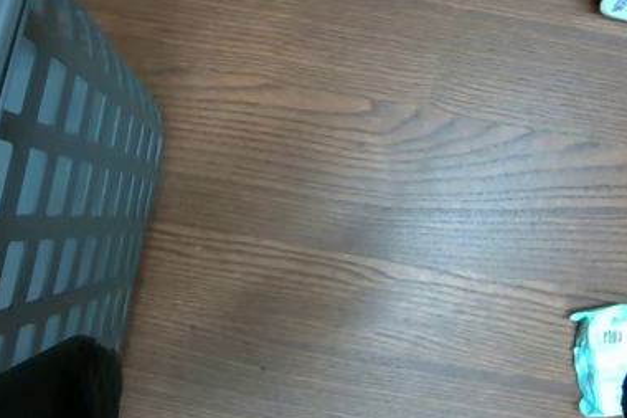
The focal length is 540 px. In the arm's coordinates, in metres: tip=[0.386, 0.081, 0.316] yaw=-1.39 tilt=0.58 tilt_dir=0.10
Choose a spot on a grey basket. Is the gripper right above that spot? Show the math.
Grey basket: at (58, 136)
Spot straight below the gripper: (346, 273)
Gap right in the image ~ -0.119 m
Gap up in the image ~ 0.065 m
Image right, in the arm's axes = (cos(yaw), sin(yaw)) = (cos(-1.39), sin(-1.39)) = (0.180, -0.984)
Image up, in the arm's axes = (-sin(yaw), cos(yaw)) = (0.984, 0.180)
Move = gap right * image right + gap up * image up = -0.119 * (0.180, -0.984) + 0.065 * (0.984, 0.180) = (0.043, 0.129) m
Goal = tip + move = (0.386, 0.081) + (0.043, 0.129) = (0.429, 0.210) m
Length of the move = sqrt(0.043**2 + 0.129**2) = 0.136 m
Lined up (within 0.02 m)? 0.136 >= 0.02, so no
